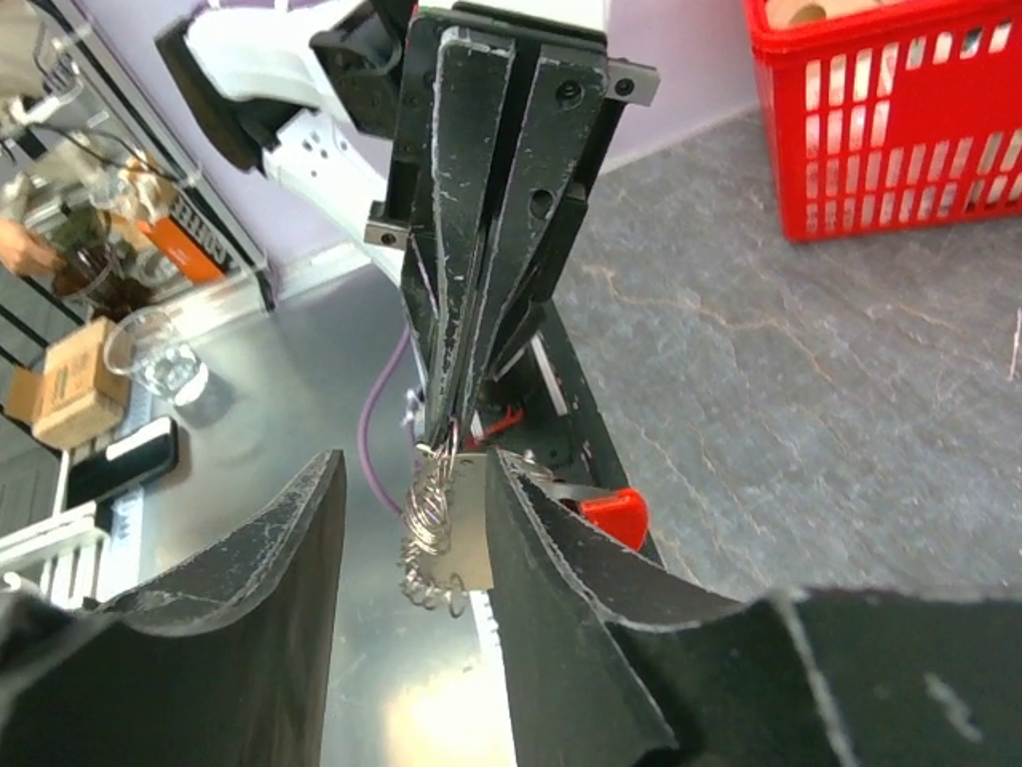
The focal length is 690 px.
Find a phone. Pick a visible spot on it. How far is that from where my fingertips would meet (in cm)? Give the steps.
Where the fingertips would meet: pixel (414, 466), depth ~ 14.9 cm
Phone: pixel (141, 456), depth ~ 77.9 cm
Forward = object depth - fingertip depth = 77.9 - 14.9 = 63.0 cm
Right of the fingertips ~ -31.8 cm
Down from the fingertips ~ 6.3 cm
Straight-line distance = sqrt(forward**2 + right**2 + down**2) = sqrt(63.0**2 + (-31.8)**2 + 6.3**2) = 70.9 cm
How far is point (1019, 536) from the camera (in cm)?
45.8
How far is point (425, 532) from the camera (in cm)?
23.9
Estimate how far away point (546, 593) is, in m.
0.080
